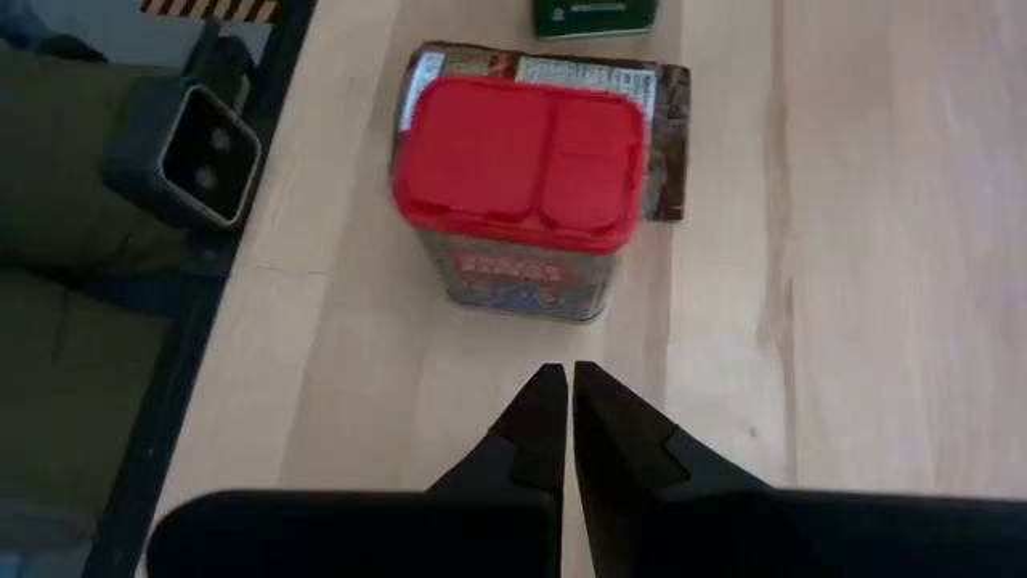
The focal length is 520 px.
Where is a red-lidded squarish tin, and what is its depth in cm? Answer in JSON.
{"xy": [522, 167], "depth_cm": 13.6}
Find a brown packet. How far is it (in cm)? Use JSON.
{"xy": [626, 77], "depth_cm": 23.3}
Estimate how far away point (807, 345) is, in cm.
19.6
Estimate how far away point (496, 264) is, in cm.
15.7
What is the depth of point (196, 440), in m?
0.199
